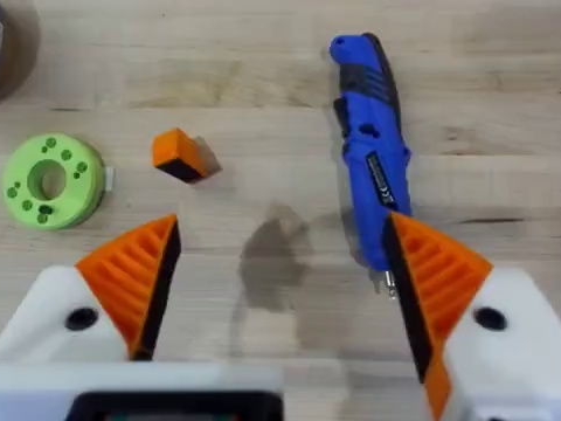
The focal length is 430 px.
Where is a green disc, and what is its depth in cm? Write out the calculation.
Position in the image: (53, 152)
Edges: (2, 181), (103, 181)
Apparent size = 103 - 2 = 101 px
Actual size ~ 9.1 cm
Distance = focal length * actual size / apparent size = 430 * 9.1 / 101 = 38.7 cm
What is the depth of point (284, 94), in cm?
40.1
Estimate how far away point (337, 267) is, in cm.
38.2
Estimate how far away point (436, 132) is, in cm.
38.7
